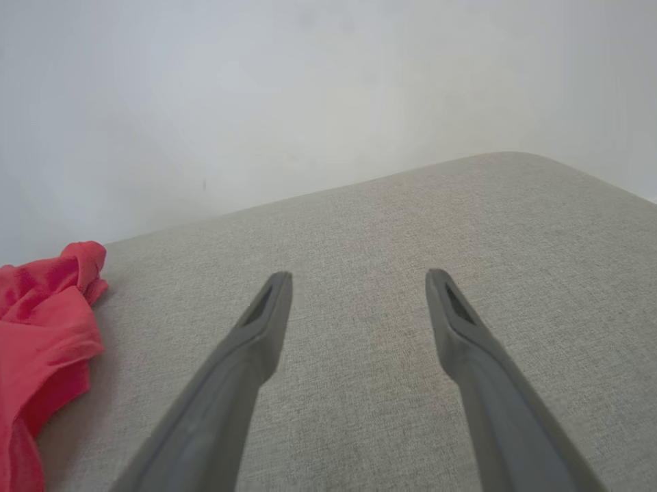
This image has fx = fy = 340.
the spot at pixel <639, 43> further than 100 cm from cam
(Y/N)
N

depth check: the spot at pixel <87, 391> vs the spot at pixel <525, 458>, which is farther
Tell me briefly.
I'd go with the spot at pixel <87, 391>.

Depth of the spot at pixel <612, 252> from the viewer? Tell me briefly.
Its depth is about 22.1 cm.

